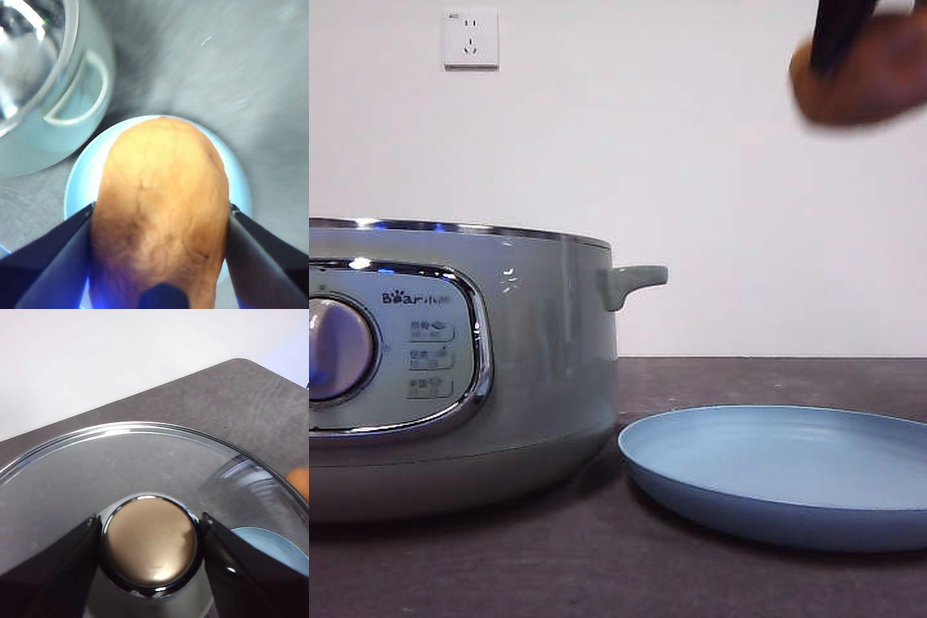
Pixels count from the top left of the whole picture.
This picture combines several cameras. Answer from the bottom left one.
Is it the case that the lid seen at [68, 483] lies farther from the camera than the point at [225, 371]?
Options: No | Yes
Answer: No
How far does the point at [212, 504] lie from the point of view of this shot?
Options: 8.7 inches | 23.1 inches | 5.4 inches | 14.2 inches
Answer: 23.1 inches
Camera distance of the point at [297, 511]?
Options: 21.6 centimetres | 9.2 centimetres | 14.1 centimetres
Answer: 21.6 centimetres
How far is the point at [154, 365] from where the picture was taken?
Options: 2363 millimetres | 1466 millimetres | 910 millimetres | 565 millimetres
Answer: 910 millimetres
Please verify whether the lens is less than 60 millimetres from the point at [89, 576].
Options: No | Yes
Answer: No
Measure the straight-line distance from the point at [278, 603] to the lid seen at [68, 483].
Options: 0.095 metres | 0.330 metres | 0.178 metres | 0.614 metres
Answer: 0.614 metres
